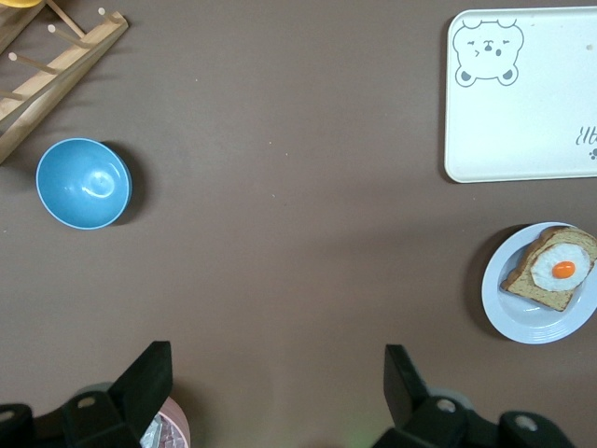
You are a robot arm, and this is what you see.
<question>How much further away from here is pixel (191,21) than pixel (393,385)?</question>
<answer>16.3 inches</answer>
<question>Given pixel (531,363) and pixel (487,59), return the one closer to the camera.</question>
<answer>pixel (487,59)</answer>
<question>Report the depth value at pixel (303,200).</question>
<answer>23.9 inches</answer>
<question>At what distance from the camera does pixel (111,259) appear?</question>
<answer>23.9 inches</answer>
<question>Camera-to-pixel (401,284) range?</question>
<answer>25.2 inches</answer>
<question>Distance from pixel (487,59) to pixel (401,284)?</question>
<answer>15.6 inches</answer>
